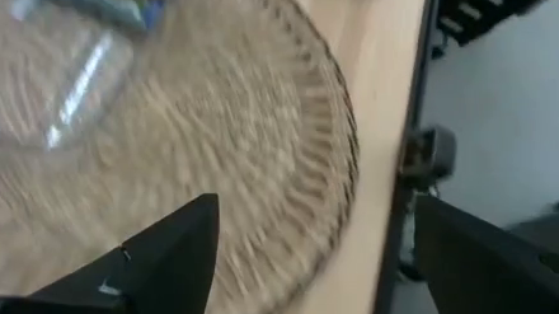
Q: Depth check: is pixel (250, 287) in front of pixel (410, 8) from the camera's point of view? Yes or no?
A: Yes.
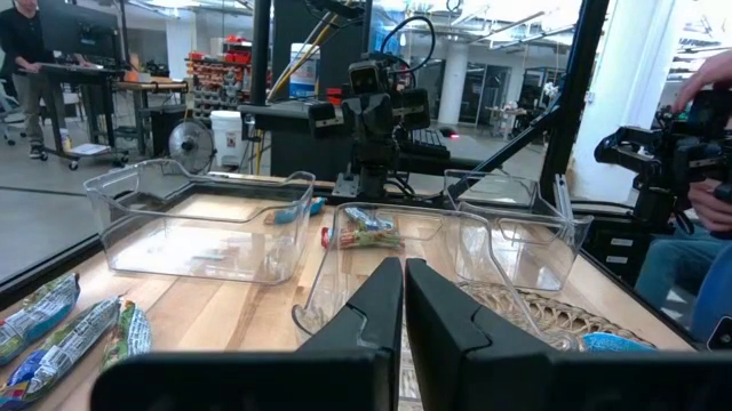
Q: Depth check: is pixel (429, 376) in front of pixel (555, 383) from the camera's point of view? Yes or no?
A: No.
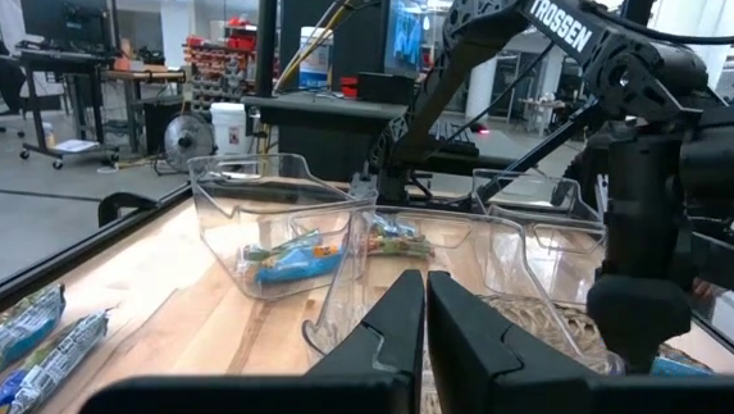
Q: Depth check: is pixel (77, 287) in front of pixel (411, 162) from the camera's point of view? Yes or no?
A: Yes.
